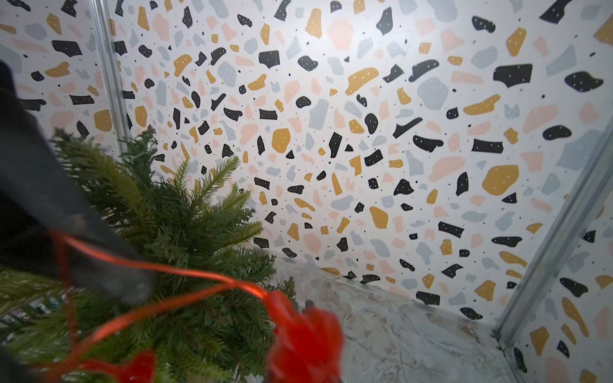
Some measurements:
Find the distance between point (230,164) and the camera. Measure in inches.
11.0 in
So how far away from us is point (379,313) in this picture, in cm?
51.3 cm
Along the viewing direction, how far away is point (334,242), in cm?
61.9 cm
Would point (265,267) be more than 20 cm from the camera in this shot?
Yes
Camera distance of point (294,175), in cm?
60.4 cm
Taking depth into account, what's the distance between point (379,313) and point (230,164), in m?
0.476 m
